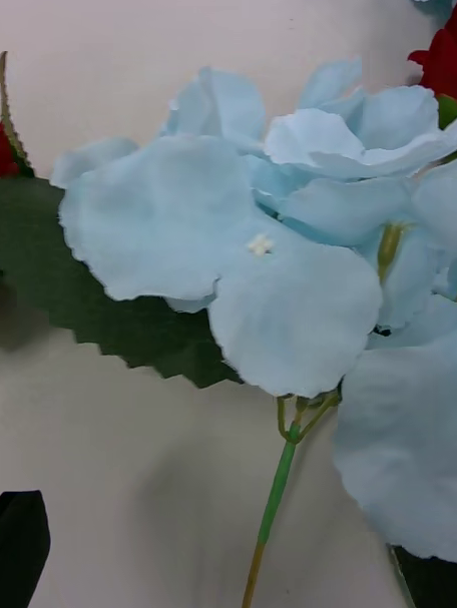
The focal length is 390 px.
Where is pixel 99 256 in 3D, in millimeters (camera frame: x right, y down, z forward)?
(-27, -10, 83)

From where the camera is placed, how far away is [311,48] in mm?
203

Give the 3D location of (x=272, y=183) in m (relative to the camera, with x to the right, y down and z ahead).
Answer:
(0.011, -0.030, 0.098)

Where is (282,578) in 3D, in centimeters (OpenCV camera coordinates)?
(2.2, 11.3, 16.0)

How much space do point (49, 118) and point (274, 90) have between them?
0.108 meters

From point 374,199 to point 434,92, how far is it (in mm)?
105

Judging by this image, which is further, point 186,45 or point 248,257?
point 186,45

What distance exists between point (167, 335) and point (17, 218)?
0.049 metres

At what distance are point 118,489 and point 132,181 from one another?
0.415 ft

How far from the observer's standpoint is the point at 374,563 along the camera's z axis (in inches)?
6.52

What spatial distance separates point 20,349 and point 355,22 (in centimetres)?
23.3

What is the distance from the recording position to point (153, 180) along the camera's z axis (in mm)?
86

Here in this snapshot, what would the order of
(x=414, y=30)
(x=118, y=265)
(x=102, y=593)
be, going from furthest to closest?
1. (x=414, y=30)
2. (x=102, y=593)
3. (x=118, y=265)

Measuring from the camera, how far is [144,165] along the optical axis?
3.37 inches

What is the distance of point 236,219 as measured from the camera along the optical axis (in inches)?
3.48

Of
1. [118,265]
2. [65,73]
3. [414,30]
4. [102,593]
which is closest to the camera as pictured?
[118,265]

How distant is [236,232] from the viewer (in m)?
0.088

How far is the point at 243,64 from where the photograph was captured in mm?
196

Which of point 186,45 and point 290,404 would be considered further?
point 186,45

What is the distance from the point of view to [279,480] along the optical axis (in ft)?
0.480

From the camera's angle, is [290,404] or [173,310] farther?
[290,404]

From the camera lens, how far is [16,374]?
0.520ft
